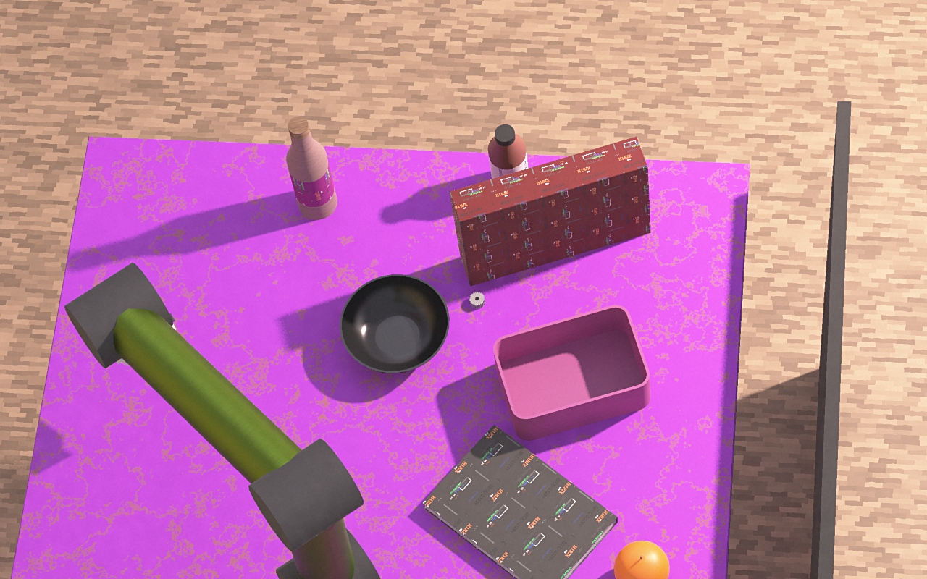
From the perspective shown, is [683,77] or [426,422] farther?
[683,77]

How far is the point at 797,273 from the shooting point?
5071 millimetres

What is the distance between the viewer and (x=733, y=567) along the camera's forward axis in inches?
190.03

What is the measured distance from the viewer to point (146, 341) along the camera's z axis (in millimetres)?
3770

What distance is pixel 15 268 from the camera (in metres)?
5.200

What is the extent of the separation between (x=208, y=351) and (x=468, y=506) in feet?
1.558

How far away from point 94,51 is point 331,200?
1206mm

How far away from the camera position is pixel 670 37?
5316 mm

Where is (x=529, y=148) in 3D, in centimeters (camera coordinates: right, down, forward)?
(12.0, -25.6, 523.1)

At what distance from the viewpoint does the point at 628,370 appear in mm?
4211

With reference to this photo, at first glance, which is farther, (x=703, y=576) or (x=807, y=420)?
(x=807, y=420)

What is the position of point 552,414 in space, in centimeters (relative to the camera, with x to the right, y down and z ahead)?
(12.6, 17.8, 411.6)

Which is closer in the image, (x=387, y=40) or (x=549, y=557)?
(x=549, y=557)

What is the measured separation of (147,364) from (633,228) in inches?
34.17

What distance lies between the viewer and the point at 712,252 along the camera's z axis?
4.292 metres

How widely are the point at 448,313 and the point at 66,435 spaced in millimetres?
589

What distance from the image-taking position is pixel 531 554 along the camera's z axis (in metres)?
4.072
